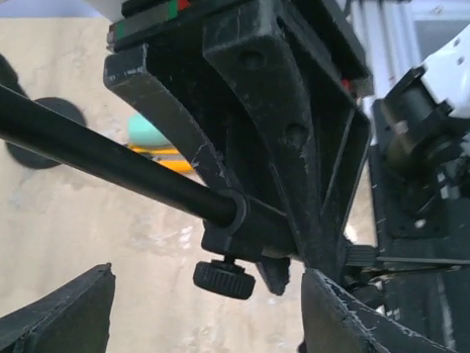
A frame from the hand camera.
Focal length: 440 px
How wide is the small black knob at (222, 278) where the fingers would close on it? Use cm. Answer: About 1.2 cm
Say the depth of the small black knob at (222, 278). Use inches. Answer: About 5.8 in
